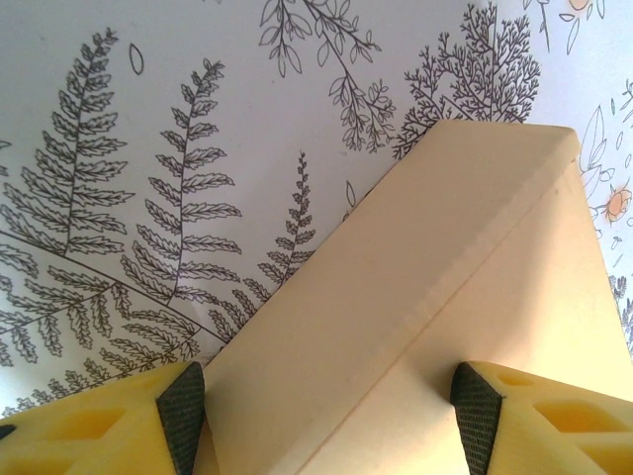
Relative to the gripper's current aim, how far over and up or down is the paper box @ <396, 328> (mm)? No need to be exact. 13 millimeters right, 23 millimeters up
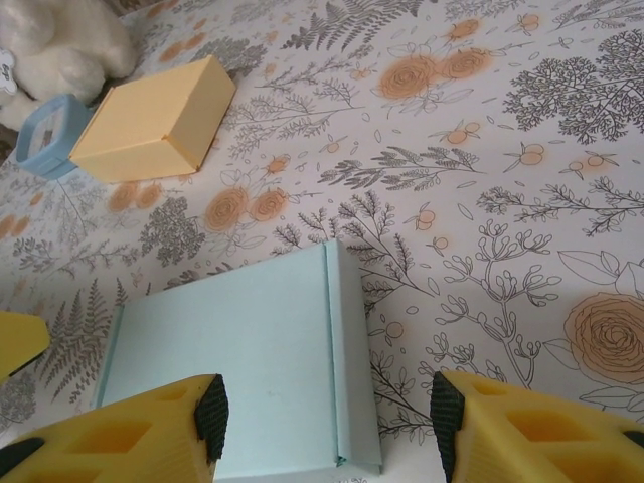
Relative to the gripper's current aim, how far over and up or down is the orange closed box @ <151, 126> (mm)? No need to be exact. 151 millimeters left, 18 millimeters up
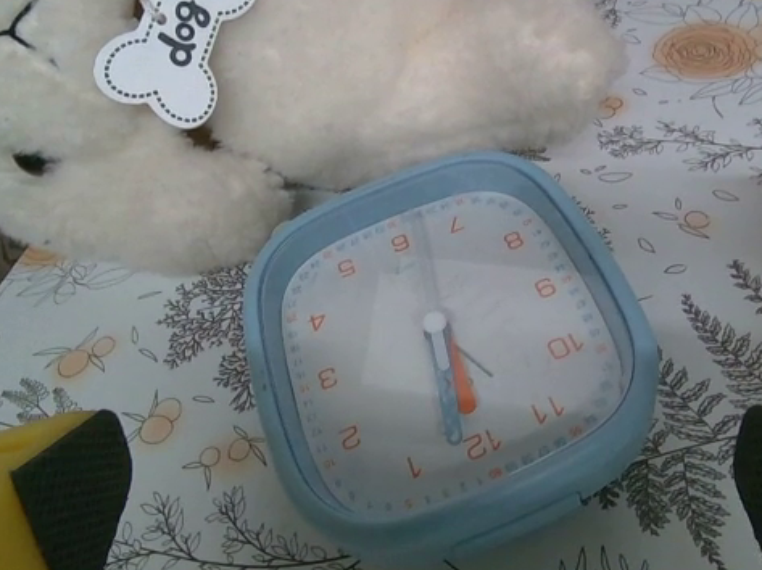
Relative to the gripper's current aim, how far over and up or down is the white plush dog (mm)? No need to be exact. 12 millimeters left, 43 millimeters up
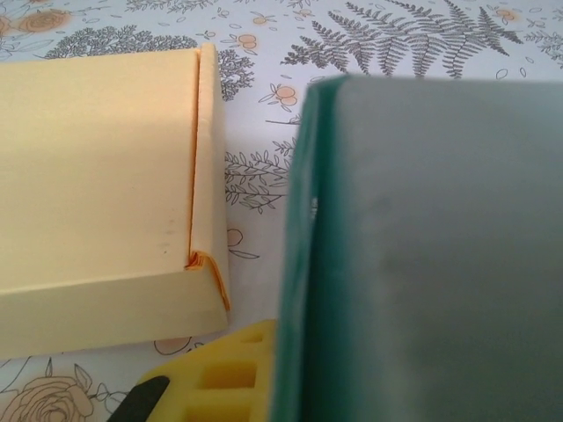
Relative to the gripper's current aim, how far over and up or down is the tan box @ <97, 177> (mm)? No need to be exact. 57 millimeters left, 37 millimeters up
